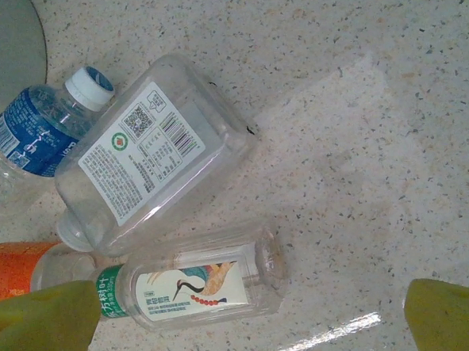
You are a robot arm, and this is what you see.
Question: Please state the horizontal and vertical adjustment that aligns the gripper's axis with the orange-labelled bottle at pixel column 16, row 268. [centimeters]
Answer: 17.6 centimeters left; 9.1 centimeters down

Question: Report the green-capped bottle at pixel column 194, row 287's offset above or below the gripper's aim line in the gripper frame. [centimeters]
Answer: 7.1 centimeters down

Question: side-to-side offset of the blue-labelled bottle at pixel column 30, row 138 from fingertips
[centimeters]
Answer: 16.1 centimeters left

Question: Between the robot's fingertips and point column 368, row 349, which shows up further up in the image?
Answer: the robot's fingertips

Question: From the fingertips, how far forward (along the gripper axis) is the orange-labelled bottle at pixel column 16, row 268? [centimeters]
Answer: about 11.0 centimeters

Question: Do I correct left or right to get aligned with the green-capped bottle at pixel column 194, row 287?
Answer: left

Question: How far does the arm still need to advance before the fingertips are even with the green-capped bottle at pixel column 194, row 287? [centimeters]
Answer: about 7.3 centimeters

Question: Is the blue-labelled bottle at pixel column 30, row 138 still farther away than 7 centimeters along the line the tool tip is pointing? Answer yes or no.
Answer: yes

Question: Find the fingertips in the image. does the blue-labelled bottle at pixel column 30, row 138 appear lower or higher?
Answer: higher

